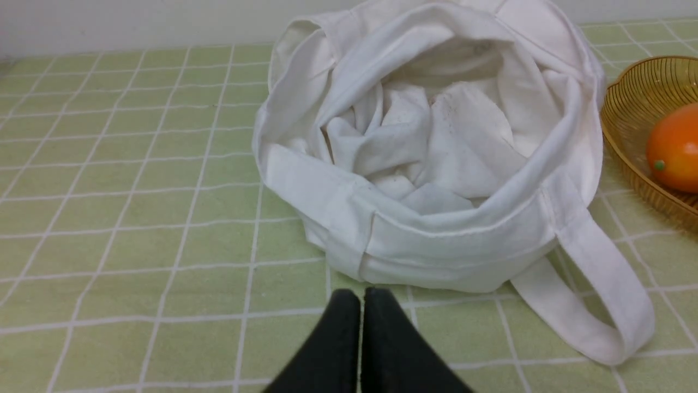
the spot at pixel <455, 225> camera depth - 21.7 centimetres
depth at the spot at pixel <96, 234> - 33.3 centimetres
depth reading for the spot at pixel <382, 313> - 10.0 centimetres
